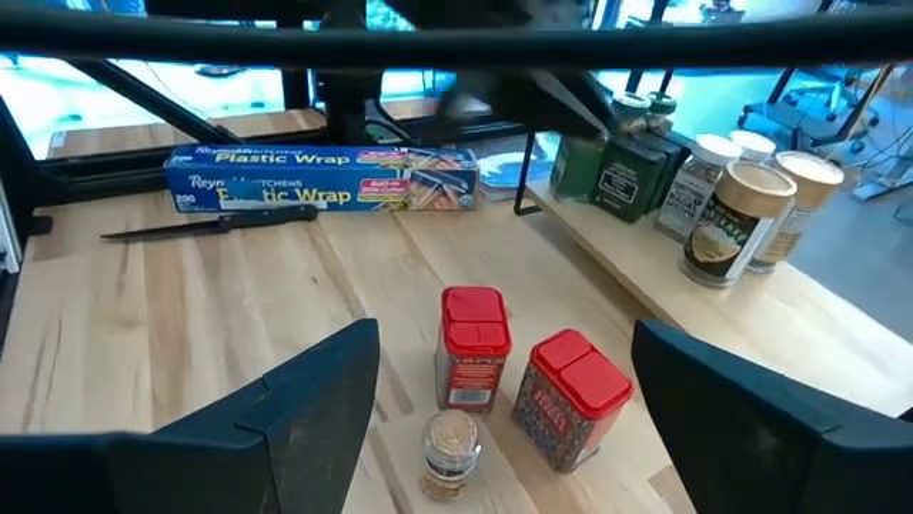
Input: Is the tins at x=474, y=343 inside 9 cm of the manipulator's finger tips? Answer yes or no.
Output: No
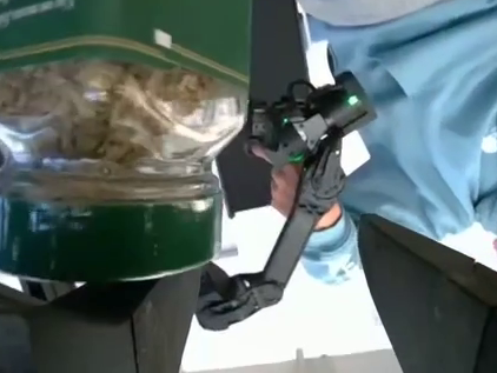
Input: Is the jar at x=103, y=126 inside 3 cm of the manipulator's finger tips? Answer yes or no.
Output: No
